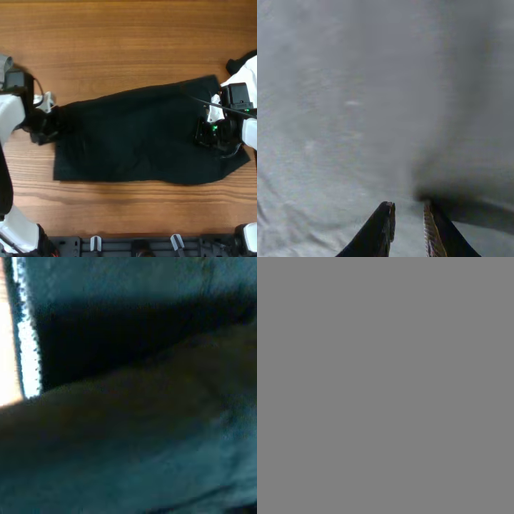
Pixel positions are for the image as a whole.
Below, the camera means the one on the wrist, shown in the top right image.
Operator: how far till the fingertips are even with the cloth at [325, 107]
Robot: about 4.1 cm
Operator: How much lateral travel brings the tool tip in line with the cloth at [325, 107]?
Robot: left by 4.3 cm
